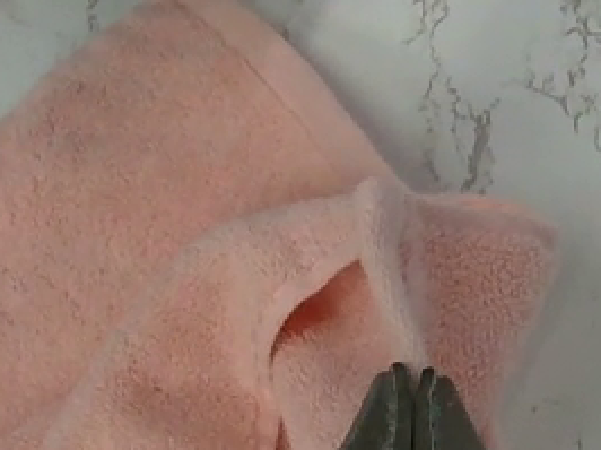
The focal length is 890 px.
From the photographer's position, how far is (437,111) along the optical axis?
28.7 centimetres

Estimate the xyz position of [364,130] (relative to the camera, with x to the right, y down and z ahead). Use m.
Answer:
(0.022, -0.031, 0.291)

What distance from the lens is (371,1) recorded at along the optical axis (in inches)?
11.78

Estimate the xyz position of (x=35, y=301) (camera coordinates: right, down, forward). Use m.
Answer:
(-0.086, 0.026, 0.302)

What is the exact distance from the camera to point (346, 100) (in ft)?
0.965

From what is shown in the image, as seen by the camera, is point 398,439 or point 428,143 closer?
point 398,439

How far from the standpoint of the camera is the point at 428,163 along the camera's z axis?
284 millimetres

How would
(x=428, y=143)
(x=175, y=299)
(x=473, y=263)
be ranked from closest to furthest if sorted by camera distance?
1. (x=473, y=263)
2. (x=175, y=299)
3. (x=428, y=143)

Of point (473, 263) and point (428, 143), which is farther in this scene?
point (428, 143)

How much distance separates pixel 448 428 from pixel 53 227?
0.713 feet

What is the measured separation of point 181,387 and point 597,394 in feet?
0.404

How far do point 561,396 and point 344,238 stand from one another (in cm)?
9.1

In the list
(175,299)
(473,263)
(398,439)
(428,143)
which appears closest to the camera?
(398,439)

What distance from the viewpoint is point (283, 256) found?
0.767ft

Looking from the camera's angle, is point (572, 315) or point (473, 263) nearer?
point (473, 263)

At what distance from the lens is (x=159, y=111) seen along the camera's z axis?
0.307m

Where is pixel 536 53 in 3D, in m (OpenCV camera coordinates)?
(0.077, -0.056, 0.284)

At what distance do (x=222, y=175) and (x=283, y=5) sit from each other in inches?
2.41

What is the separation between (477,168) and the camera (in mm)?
280

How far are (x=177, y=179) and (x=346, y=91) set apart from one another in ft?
0.206

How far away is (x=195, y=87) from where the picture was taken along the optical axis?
0.306 meters

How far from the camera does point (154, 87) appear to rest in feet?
1.013

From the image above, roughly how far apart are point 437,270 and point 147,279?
12.0cm
